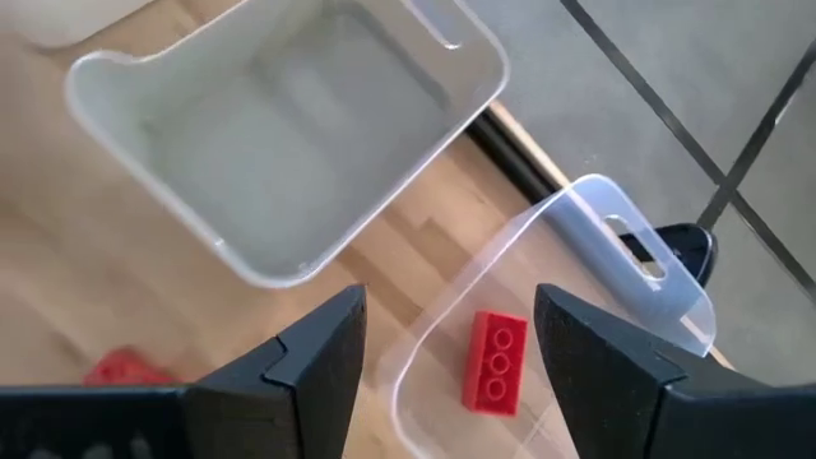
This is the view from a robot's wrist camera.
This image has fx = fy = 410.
Along the gripper's pointing direction, the red block at x=491, y=390 lies ahead of the fingertips by 12.2 centimetres.
To line up with the red block at x=491, y=390, the gripper must shift right.
